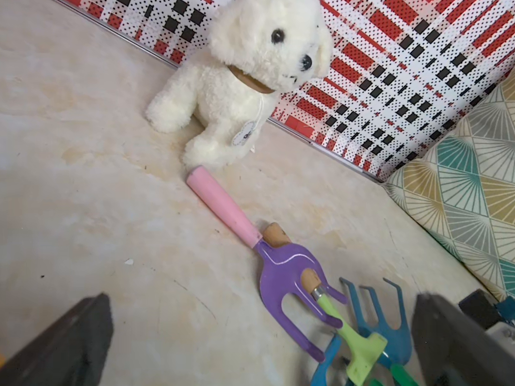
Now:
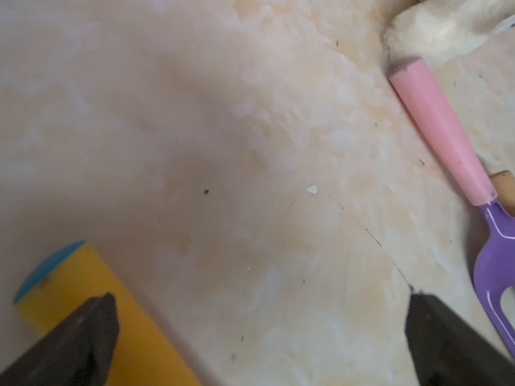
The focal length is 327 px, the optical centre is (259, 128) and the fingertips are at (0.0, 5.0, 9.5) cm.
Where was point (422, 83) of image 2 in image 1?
[204, 180]
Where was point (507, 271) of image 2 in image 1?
[283, 286]
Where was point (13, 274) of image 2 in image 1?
out of view
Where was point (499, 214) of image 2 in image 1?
[269, 250]
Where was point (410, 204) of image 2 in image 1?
[209, 258]
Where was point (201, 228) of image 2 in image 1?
[39, 300]
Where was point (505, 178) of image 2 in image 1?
[272, 227]
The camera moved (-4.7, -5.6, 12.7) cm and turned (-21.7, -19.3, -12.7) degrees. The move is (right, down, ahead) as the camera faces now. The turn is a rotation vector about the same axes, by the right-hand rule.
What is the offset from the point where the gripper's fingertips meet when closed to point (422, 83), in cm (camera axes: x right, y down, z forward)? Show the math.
Same point in image 1: (204, 180)
Lens distortion: small
Corrected for the turn = (204, 180) rotated by (21.7, 19.3, 12.7) degrees = (320, 53)
Parallax in x = 320 - 422 = -102 px
Pixels from centre = 320 - 259 = 61 px
Depth = (focal length × move right - pixels from centre × move ahead) / parallax = (327 × (-4.7) - 61 × 12.7) / (-102) = (-1536.9 - 774.7) / (-102) = -2311.6 / (-102) = 22.7 cm
Right of the camera ≈ 11.3 cm
Down from the camera ≈ -2.9 cm
From the fingertips = (right, down, depth) - fingertips = (11.3, -2.9, 22.7) - (0.0, 5.0, 9.5) = (11.3, -7.9, 13.2) cm
Between the fingers? no
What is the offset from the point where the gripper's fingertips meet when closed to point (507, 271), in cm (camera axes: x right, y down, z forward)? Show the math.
Same point in image 1: (283, 286)
Lens distortion: small
Corrected for the turn = (283, 286) rotated by (21.7, 19.3, 12.7) degrees = (371, 170)
Parallax in x = 371 - 507 = -136 px
Pixels from centre = 371 - 259 = 112 px
Depth = (focal length × move right - pixels from centre × move ahead) / parallax = (327 × (-4.7) - 112 × 12.7) / (-136) = (-1536.9 - 1422.4) / (-136) = -2959.3 / (-136) = 21.8 cm
Right of the camera ≈ 16.5 cm
Down from the camera ≈ 9.0 cm
From the fingertips = (right, down, depth) - fingertips = (16.5, 9.0, 21.8) - (0.0, 5.0, 9.5) = (16.5, 4.0, 12.3) cm
Between the fingers? no
